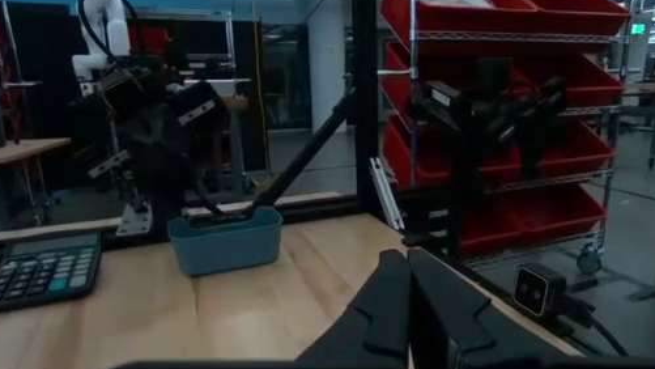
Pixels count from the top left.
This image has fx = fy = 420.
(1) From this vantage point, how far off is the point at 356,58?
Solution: 74.3 cm.
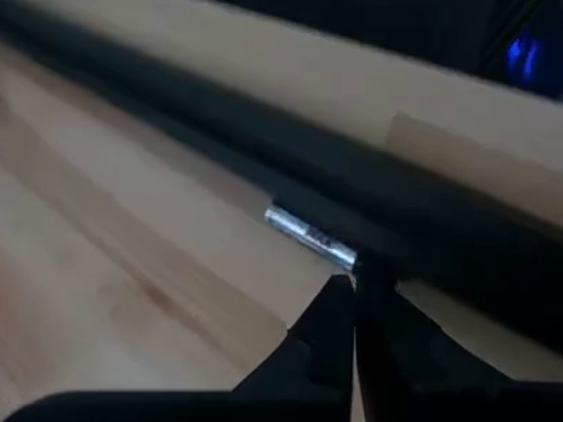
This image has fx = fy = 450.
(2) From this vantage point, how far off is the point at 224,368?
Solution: 15.7 cm.
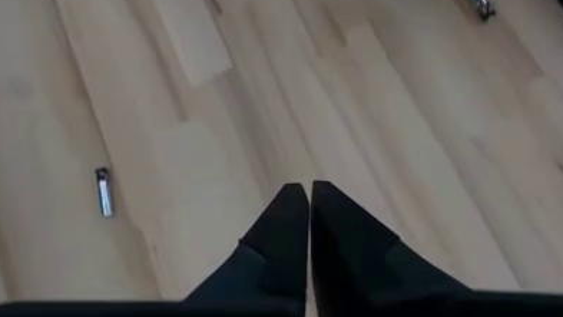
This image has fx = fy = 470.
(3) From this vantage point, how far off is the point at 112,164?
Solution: 41.0 cm.
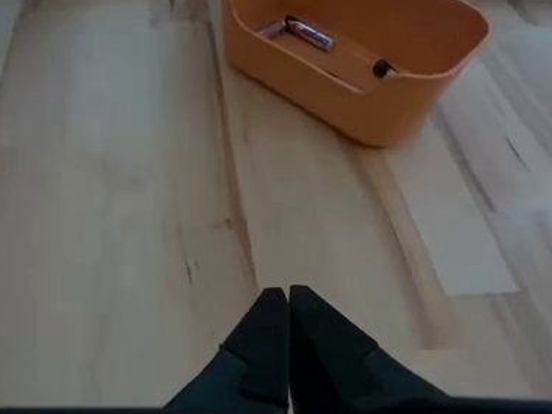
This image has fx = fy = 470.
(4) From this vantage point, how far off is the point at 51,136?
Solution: 25.6 cm.
